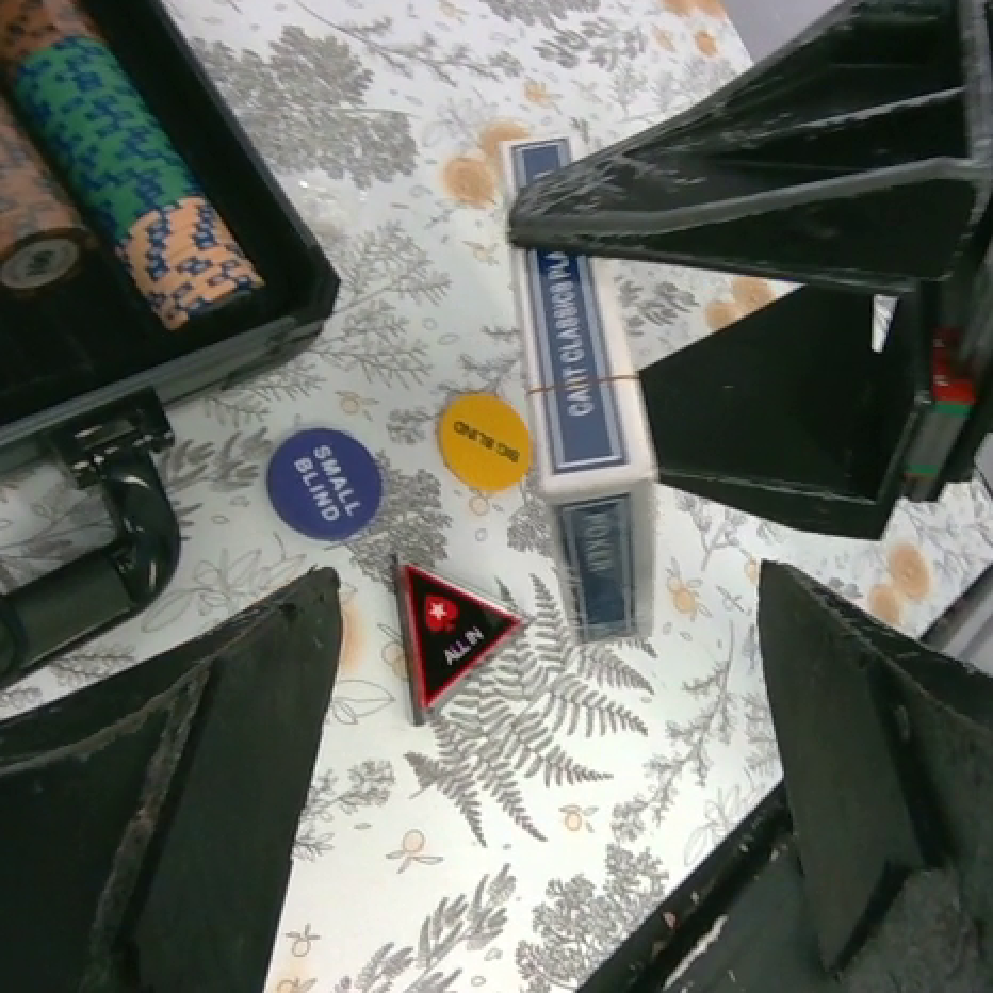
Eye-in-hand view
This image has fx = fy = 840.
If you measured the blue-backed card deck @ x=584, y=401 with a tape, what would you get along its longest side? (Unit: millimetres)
It's about 75 mm long.
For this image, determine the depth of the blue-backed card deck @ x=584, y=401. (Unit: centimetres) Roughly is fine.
The camera is 13 cm from the blue-backed card deck @ x=584, y=401.
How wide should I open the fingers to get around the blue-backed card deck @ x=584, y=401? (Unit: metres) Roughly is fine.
Somewhere near 0.02 m.
